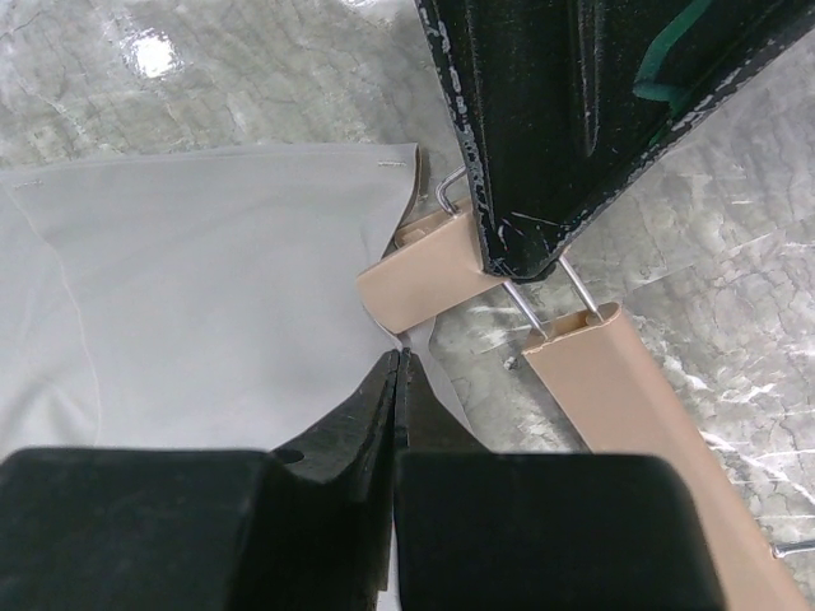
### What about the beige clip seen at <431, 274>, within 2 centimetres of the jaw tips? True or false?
False.

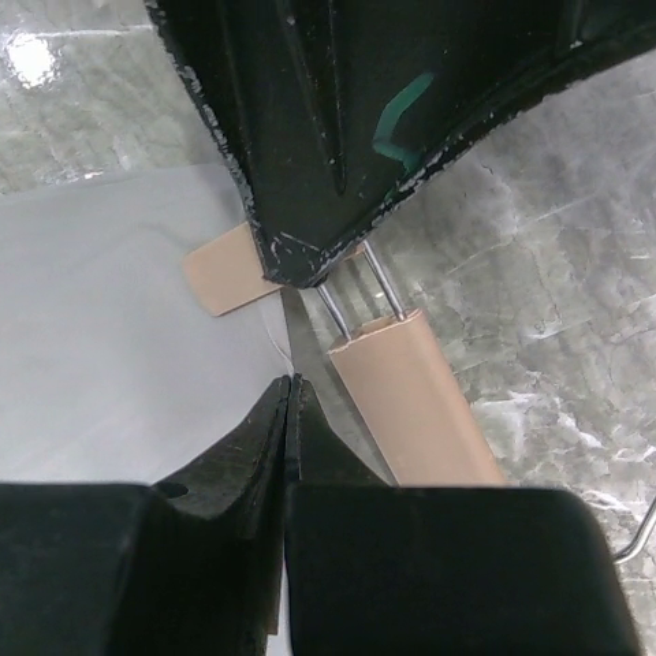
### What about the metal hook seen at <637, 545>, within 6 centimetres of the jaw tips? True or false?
False.

